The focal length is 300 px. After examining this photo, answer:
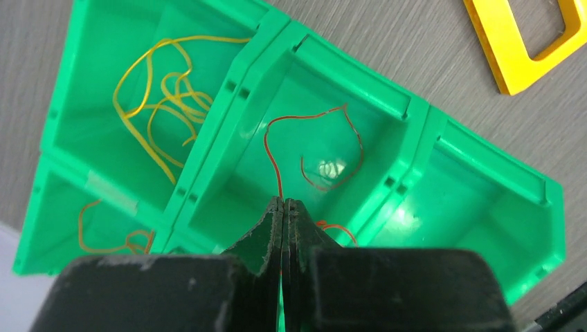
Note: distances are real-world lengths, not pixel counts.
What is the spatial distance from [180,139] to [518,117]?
301 millimetres

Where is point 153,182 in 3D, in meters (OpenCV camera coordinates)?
(-0.119, 0.014, 0.253)

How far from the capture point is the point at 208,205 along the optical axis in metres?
0.262

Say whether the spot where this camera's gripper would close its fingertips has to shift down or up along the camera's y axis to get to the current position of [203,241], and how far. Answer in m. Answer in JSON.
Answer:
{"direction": "down", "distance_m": 0.041}

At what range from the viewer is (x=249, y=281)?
0.042m

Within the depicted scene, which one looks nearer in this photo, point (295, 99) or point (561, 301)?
point (295, 99)

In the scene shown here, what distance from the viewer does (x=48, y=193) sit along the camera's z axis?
9.95 inches

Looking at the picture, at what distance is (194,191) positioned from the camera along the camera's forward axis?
8.75 inches

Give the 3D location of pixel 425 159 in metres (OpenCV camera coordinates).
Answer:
(0.088, -0.005, 0.198)

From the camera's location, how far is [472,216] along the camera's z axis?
10.81 inches

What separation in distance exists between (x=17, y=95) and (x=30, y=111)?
0.061ft

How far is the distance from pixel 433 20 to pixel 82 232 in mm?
400

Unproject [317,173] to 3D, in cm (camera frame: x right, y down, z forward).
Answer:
(2.3, 0.7, 28.5)

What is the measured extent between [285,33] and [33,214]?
0.860ft

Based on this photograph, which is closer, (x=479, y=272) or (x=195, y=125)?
(x=479, y=272)

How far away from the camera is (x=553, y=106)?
9.39 inches

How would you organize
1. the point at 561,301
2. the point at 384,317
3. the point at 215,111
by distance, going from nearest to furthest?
the point at 384,317
the point at 215,111
the point at 561,301

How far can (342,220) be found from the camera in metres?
0.228

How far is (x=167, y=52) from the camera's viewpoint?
0.881ft

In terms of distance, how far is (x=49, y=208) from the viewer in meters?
0.264

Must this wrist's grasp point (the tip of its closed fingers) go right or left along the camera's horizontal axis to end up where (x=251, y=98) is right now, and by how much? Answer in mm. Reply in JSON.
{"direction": "left", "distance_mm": 24}

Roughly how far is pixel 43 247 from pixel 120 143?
135 mm

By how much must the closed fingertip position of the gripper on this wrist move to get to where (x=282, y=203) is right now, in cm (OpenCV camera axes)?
(-0.2, -0.2, -1.8)

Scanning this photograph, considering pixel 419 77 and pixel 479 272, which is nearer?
pixel 479 272

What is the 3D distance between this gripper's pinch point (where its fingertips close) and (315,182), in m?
0.140

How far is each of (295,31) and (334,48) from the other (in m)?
0.031

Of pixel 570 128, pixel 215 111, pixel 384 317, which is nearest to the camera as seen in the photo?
pixel 384 317
